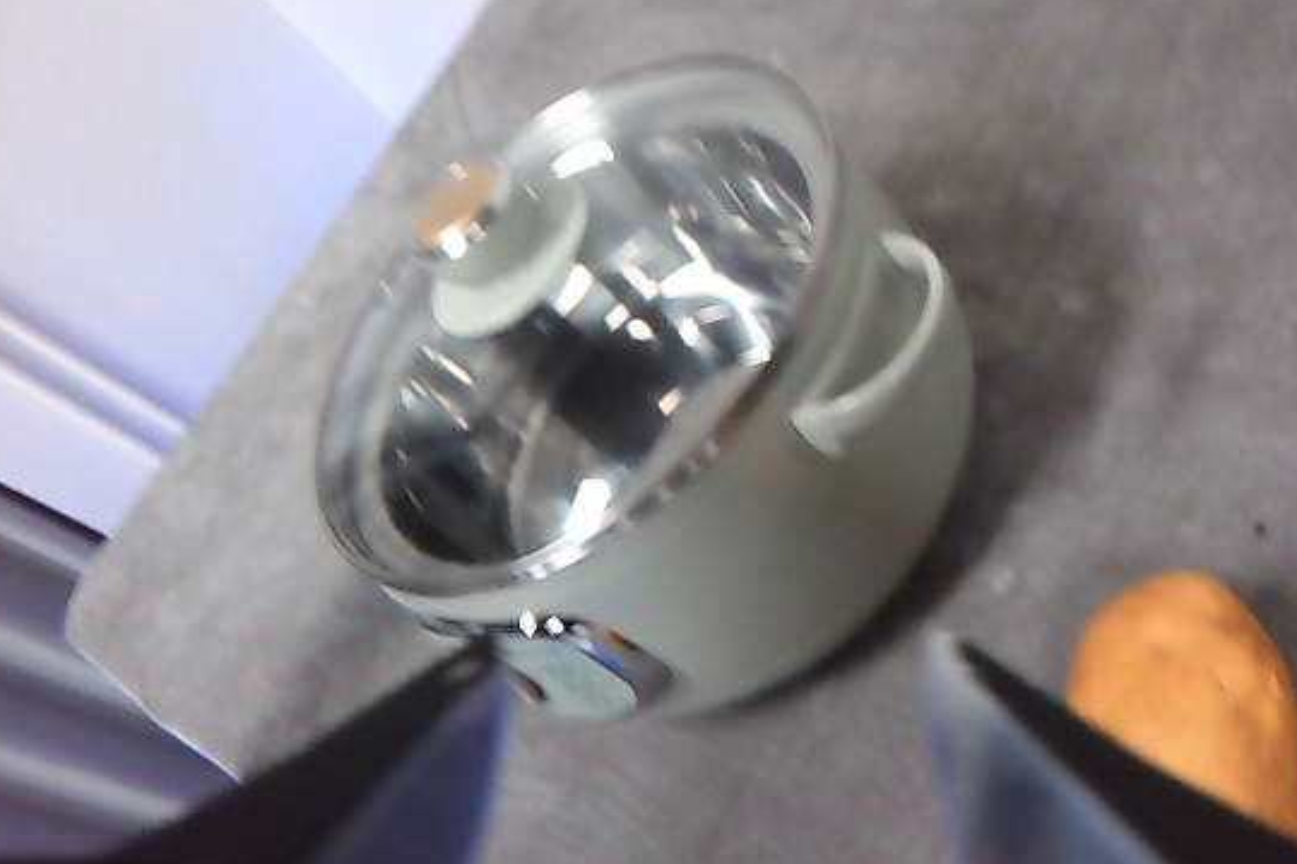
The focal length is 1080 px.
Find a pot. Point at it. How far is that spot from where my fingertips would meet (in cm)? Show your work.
Where the fingertips would meet: pixel (718, 656), depth ≈ 13.4 cm
Pot: pixel (679, 453), depth ≈ 32.8 cm
Forward = object depth - fingertip depth = 32.8 - 13.4 = 19.4 cm
Right of the fingertips ≈ -1.2 cm
Down from the fingertips ≈ -2.4 cm
Straight-line distance = √(forward² + right² + down²) = √(19.4² + (-1.2)² + (-2.4)²) = 19.6 cm
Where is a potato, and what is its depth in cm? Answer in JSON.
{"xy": [1194, 694], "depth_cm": 29.3}
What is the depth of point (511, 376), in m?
0.497
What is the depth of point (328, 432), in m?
0.446
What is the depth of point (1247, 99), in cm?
45.3
